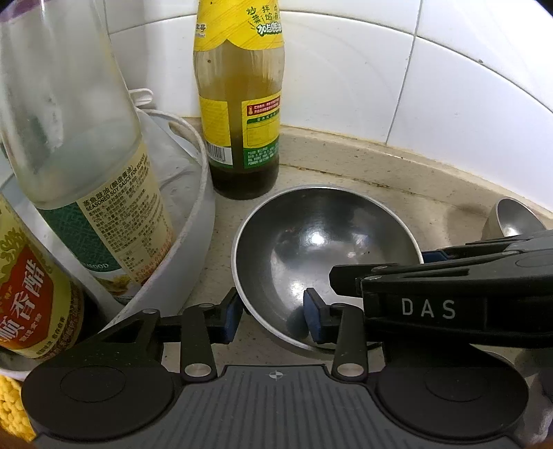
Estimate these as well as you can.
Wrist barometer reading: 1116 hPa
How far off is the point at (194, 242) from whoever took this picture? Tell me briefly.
Maybe 152mm.
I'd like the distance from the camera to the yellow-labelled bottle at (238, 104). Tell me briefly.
It's 161mm away.
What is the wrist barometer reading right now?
1116 hPa
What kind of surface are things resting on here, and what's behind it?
Things are resting on a beige, stone-like countertop with a white tiled wall behind it.
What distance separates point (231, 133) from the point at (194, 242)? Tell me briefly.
approx 86mm
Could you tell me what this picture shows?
A black gripper is reaching toward a shiny, dark-lined round container on a counter, with bottles standing nearby.
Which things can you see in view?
I can see several bottles, a round container with a dark shiny inside, a white plastic holder, a metallic cup-like object at the right and the black gripper.
